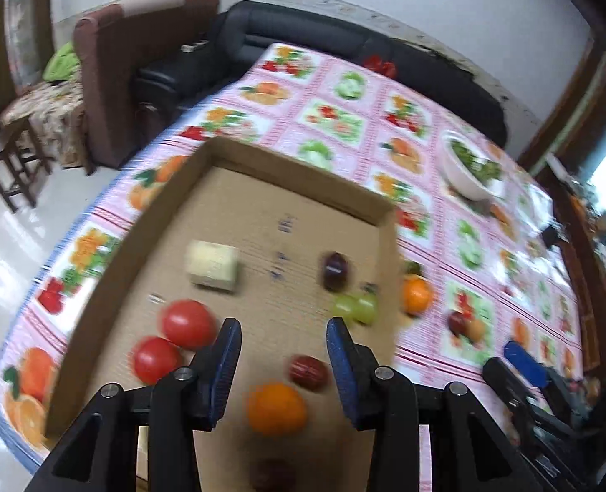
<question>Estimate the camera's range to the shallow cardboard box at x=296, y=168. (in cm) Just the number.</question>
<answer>24.2</answer>
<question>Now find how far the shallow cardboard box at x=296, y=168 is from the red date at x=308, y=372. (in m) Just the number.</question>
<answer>0.180</answer>
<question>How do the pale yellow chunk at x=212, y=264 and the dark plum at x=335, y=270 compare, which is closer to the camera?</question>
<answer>pale yellow chunk</answer>
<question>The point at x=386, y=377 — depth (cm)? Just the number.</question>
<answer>7.4</answer>
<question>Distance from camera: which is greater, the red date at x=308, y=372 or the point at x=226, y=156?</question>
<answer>point at x=226, y=156</answer>
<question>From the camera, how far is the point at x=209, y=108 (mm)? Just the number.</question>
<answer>316</answer>
